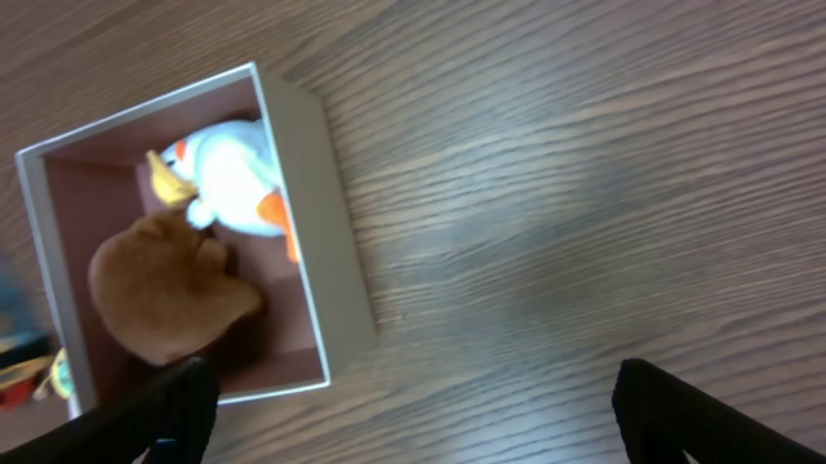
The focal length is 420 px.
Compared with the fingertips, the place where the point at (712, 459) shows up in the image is lower.
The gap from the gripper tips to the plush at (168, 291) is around 25 cm.
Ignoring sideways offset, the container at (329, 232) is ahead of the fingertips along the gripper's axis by 18 cm.
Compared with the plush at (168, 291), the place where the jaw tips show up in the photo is lower.
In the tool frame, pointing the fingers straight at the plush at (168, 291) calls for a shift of 17 cm to the left and 9 cm down.
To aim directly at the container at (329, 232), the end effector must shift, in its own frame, down.
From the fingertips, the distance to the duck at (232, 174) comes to 21 cm.
